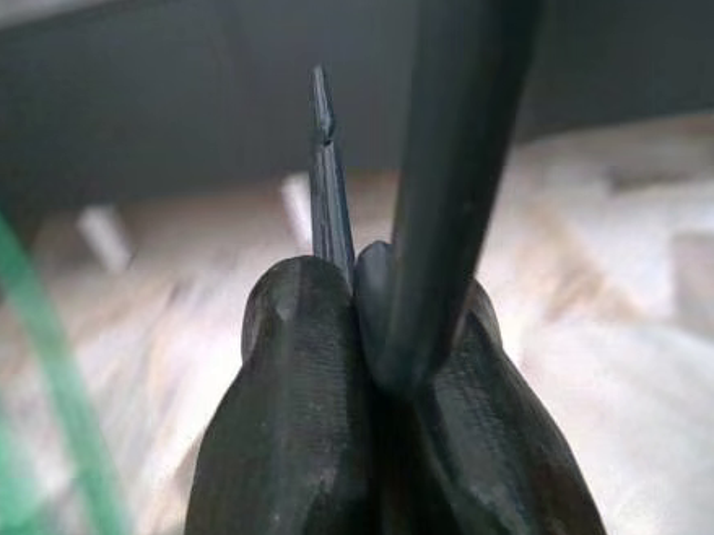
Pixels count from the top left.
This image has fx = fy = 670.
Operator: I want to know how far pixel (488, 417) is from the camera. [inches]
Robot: 2.5 in.
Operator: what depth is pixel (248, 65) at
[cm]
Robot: 84.2 cm.
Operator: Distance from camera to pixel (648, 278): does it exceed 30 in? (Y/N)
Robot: Y.
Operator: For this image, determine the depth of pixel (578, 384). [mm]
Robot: 890 mm.
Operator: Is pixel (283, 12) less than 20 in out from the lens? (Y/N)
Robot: N.
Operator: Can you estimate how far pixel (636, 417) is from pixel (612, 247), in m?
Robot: 0.284 m.
